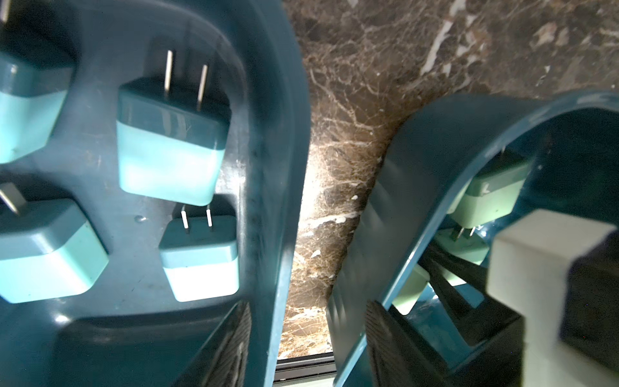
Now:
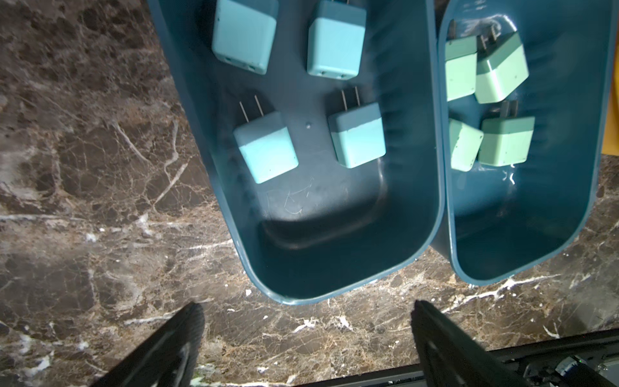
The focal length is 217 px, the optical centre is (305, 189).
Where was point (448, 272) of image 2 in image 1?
hidden
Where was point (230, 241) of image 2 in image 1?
hidden
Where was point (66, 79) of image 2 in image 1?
out of view
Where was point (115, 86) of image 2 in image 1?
out of view
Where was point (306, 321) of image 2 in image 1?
[306, 311]
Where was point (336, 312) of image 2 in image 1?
hidden
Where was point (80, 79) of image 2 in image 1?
out of view
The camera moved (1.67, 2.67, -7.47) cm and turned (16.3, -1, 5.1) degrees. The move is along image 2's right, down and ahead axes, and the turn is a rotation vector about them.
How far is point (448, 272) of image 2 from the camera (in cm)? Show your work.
Match in image 1: hidden, so can't triangulate
Estimated depth: about 28.3 cm
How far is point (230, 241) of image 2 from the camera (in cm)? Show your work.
Match in image 1: hidden, so can't triangulate
Estimated depth: about 21.2 cm
